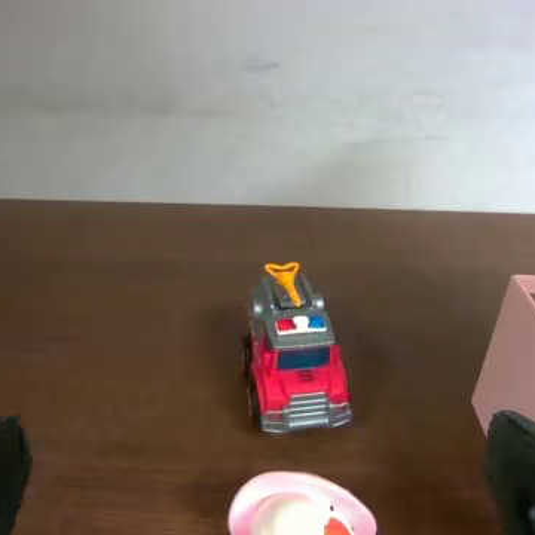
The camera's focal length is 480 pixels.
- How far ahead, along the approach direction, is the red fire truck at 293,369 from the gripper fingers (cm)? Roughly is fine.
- 17 cm
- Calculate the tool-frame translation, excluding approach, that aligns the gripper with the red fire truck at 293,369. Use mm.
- 21 mm to the right and 114 mm down
